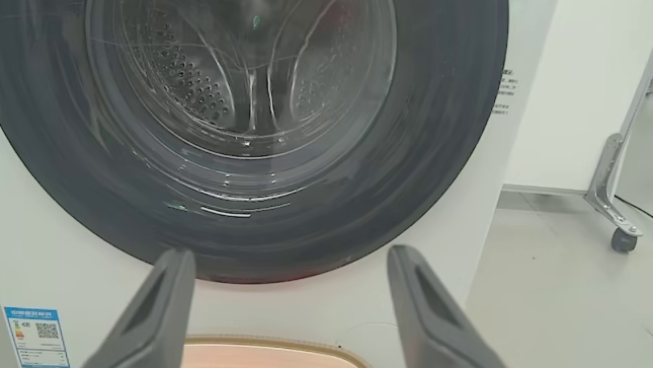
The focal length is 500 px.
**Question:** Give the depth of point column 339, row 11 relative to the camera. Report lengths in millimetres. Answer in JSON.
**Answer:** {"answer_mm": 468}

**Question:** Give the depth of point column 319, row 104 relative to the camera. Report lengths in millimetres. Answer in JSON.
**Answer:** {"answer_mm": 515}

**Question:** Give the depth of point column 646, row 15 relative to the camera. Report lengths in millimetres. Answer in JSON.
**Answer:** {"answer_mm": 1068}

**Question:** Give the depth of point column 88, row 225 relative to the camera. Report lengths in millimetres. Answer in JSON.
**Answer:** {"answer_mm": 499}

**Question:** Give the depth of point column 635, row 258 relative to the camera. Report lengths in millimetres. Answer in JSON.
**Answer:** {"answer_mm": 1104}

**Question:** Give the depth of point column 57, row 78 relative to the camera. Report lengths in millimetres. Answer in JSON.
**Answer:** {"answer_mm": 434}

